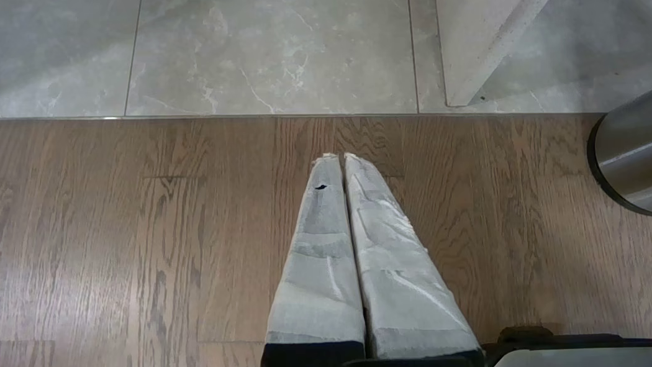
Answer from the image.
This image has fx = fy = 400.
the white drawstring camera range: not in view
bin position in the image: <647, 151>
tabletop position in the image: tabletop not visible
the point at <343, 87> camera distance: 868 mm
